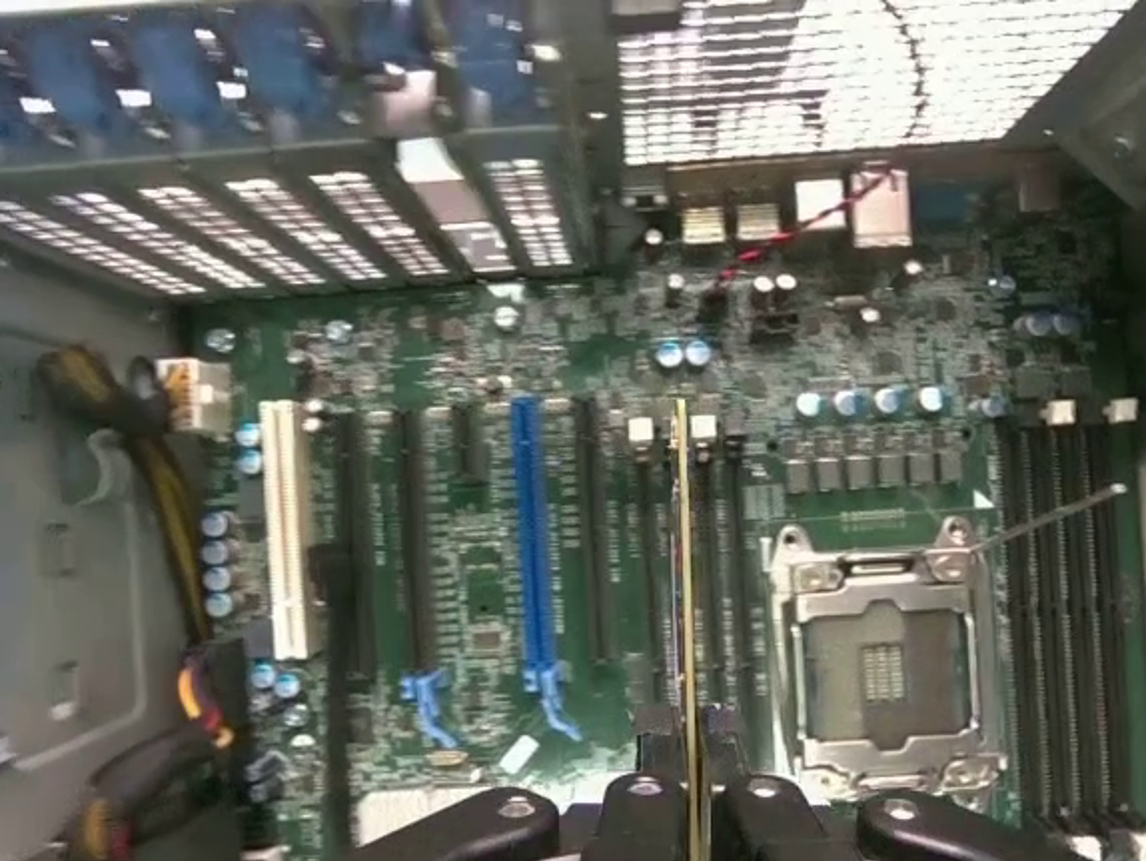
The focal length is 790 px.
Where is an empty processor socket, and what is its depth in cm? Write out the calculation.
Location: (881, 672)
Endpoints: (771, 666), (997, 666)
Apparent size = 997 − 771 = 226 px
Real size ≈ 7.7 cm
Distance from the camera = focal length × real size ÷ apparent size = 790 × 7.7 ÷ 226 = 26.9 cm
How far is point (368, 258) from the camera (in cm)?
23.9
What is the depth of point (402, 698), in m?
0.273
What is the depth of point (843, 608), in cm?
26.6
